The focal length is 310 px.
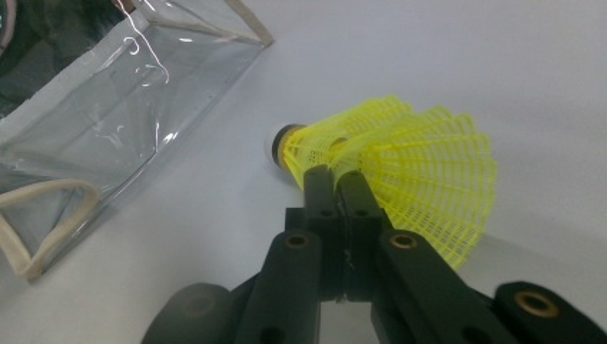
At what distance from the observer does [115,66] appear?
33.4cm

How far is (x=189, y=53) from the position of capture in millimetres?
297

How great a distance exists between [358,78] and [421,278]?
0.172 meters

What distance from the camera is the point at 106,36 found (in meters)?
0.388

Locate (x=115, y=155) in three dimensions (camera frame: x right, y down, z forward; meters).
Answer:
(-0.147, -0.013, 0.243)

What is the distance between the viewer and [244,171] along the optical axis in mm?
195

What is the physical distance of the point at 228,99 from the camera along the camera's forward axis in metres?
0.240

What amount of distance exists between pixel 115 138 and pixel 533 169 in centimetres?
28.8

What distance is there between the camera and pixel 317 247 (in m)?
0.070

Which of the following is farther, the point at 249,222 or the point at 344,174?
the point at 249,222

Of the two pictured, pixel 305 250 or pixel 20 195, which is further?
pixel 20 195

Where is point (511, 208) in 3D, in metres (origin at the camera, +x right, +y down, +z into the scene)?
(0.091, 0.016, 0.134)

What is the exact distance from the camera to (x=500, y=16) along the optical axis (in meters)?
0.199

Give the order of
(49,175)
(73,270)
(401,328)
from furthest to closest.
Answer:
(49,175) → (73,270) → (401,328)

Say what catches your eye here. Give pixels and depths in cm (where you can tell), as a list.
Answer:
- clear plastic bag (108, 108)
- yellow shuttlecock (401, 172): 13.1 cm

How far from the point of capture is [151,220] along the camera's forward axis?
0.646 ft

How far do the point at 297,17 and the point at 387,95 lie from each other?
0.135 metres

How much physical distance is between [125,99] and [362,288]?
0.965 feet
